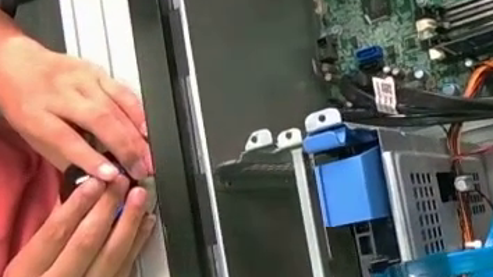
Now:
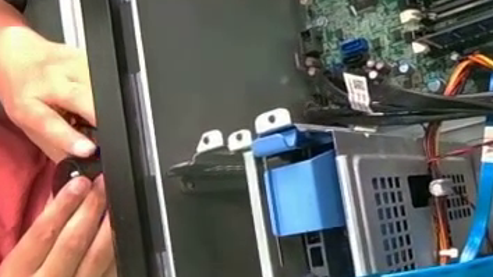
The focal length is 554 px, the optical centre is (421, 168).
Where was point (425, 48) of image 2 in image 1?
[441, 54]
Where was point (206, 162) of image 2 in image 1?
[251, 160]
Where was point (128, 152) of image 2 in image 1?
[180, 151]
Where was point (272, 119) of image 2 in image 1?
[322, 118]
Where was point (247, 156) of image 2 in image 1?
[295, 153]
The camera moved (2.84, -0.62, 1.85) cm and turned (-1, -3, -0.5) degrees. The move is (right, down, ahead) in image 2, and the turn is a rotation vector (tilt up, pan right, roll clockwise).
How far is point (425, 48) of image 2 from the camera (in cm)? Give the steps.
Same point in image 1: (441, 54)
Lens distortion: small
Without the rotation = (441, 54) rotated by (1, 3, 0.5) degrees = (471, 44)
Shift in x = 471 - 425 = 46 px
Pixels from centre = 471 - 421 = 50 px
Depth = (focal length × move right - pixels from centre × move ahead) / shift = (554 × 2.84 - 50 × 1.85) / 46 = (1573.36 - 92.5) / 46 = 1480.86 / 46 = 32.2 cm
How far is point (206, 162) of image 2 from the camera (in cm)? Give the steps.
Same point in image 1: (251, 160)
Lens distortion: small
Without the rotation = (251, 160) rotated by (1, 3, 0.5) degrees = (282, 149)
Shift in x = 282 - 206 = 76 px
Pixels from centre = 282 - 421 = -139 px
Depth = (focal length × move right - pixels from centre × move ahead) / shift = (554 × 2.84 - (-139) × 1.85) / 76 = (1573.36 - (-257.15)) / 76 = 1830.51 / 76 = 24.1 cm
